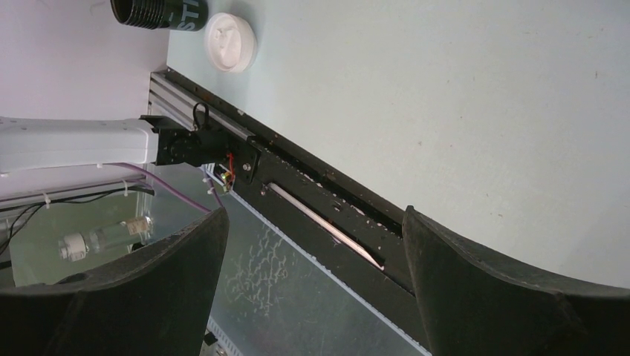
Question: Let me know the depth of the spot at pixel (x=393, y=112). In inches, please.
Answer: 15.8 in

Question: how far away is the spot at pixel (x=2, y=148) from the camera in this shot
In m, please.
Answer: 0.350 m

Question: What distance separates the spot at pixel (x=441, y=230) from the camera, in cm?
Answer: 11.2 cm

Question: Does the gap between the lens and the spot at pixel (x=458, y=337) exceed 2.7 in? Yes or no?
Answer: yes

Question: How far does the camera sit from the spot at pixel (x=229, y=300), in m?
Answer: 0.694 m

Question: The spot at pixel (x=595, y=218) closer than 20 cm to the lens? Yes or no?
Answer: no

